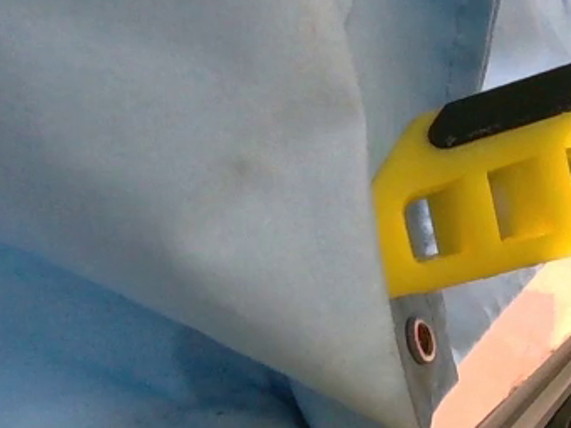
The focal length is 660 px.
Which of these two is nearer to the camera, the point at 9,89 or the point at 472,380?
the point at 9,89

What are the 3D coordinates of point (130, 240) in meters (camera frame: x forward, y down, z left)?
(0.064, 0.003, 0.015)

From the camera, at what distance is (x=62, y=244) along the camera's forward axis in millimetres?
65

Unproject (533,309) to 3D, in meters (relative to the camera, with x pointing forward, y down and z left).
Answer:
(0.337, 0.050, -0.131)

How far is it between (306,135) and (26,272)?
0.105 ft

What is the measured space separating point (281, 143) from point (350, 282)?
17mm

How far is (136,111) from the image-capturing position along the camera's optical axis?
0.064 meters

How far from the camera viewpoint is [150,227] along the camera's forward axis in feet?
0.211

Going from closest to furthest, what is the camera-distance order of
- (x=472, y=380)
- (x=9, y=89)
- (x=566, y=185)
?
(x=9, y=89) → (x=566, y=185) → (x=472, y=380)

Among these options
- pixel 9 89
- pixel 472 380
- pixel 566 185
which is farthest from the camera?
pixel 472 380

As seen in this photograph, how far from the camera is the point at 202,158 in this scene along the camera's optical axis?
6.7 centimetres

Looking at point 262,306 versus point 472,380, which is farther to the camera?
point 472,380

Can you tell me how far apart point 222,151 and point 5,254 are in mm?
24

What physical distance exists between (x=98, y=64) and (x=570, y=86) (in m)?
0.060

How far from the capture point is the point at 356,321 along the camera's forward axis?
0.073 metres

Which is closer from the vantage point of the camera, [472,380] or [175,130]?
[175,130]

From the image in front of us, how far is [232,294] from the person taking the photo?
2.66 inches

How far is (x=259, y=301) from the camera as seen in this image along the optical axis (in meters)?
0.068

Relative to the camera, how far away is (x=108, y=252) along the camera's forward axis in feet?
0.213

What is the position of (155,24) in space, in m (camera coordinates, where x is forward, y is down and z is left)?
(0.065, -0.018, 0.012)

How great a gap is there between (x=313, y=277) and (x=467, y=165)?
0.105 ft

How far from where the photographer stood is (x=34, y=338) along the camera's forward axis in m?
0.070

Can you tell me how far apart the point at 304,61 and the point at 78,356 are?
0.039 m
